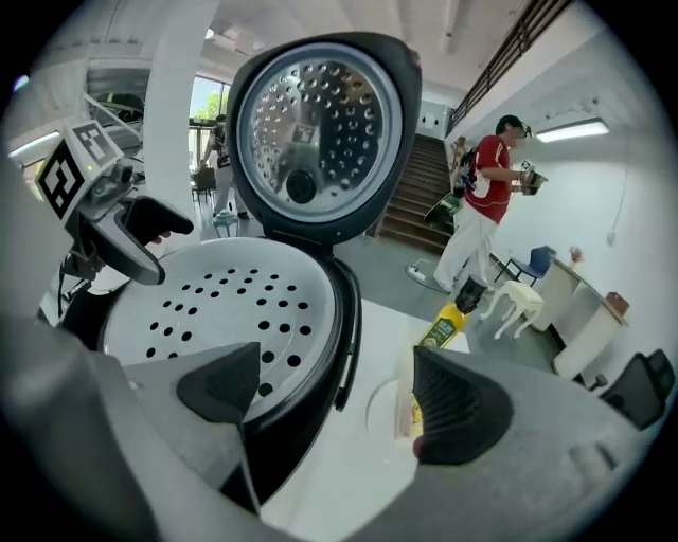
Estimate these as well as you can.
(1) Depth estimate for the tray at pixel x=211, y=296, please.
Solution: Approx. 0.133 metres
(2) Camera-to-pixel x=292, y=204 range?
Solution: Approx. 0.222 metres
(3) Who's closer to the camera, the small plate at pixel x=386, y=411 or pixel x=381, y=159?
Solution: Pixel x=381, y=159
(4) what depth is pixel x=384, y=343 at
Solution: Approx. 0.325 metres
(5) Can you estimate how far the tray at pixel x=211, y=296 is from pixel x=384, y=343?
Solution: Approx. 0.330 metres
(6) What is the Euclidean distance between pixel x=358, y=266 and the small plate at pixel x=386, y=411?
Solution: Approx. 1.424 metres
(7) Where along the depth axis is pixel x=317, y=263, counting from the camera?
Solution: Approx. 0.190 metres
